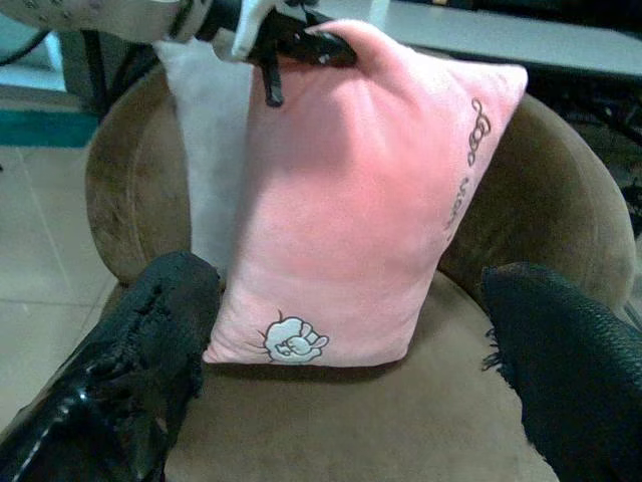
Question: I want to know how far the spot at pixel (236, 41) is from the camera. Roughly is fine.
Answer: 312 mm or so.

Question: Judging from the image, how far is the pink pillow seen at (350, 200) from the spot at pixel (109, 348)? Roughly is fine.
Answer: That's roughly 359 mm.

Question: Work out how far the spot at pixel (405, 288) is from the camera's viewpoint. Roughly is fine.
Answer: It's about 479 mm away.

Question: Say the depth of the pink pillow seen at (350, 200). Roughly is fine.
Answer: 412 mm.

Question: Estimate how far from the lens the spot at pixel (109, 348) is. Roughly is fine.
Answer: About 63 mm.

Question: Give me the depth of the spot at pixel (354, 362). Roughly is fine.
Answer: 517 mm.

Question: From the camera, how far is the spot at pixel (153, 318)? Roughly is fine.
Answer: Its depth is about 67 mm.

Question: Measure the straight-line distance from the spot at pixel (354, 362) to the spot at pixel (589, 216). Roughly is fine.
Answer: Around 373 mm, point to point.

